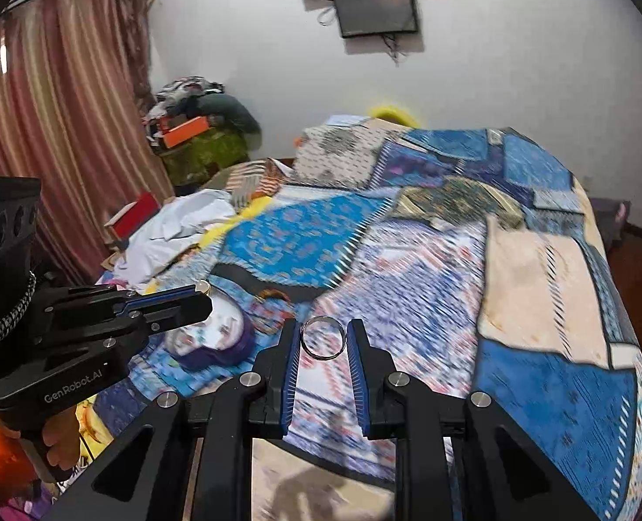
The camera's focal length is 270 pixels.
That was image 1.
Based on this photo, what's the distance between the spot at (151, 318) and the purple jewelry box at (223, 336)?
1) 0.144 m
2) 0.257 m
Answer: 1)
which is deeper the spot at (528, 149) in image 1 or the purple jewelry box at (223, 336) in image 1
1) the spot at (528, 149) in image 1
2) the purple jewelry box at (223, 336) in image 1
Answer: 1)
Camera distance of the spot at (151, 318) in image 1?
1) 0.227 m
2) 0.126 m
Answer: 2)
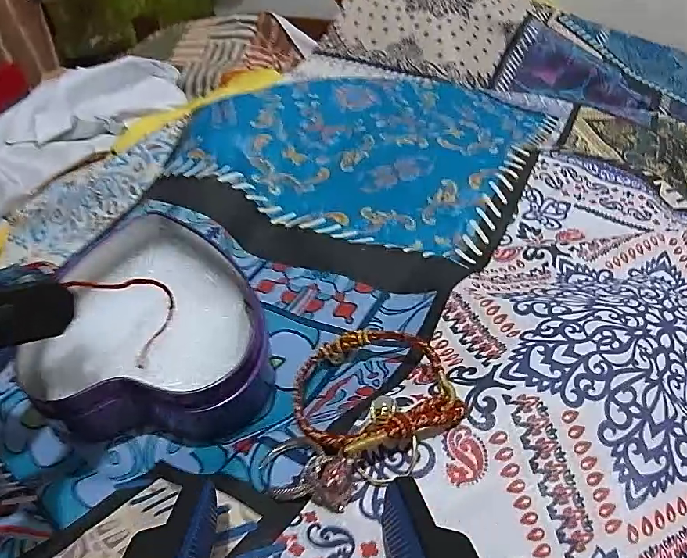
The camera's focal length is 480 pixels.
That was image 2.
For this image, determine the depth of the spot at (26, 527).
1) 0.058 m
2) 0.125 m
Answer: 2)
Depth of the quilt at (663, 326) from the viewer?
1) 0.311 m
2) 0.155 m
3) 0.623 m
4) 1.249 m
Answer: 2)
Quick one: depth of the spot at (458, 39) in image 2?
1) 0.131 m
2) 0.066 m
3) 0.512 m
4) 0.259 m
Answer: 3)
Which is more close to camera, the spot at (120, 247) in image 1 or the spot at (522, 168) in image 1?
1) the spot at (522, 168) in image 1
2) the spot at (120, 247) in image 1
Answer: 1)
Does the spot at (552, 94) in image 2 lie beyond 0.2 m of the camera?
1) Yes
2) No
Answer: 1)
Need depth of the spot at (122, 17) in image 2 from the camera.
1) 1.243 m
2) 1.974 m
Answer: 1)
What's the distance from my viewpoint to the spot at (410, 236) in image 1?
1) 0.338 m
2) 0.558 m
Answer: 1)
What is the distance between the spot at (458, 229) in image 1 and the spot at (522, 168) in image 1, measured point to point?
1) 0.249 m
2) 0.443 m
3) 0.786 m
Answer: 2)
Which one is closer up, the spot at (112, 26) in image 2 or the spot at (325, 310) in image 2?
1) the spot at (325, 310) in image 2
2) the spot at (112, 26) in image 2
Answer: 1)
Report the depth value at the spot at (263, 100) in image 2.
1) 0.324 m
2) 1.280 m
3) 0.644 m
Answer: 1)
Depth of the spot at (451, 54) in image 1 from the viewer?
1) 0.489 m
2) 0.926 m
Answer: 2)
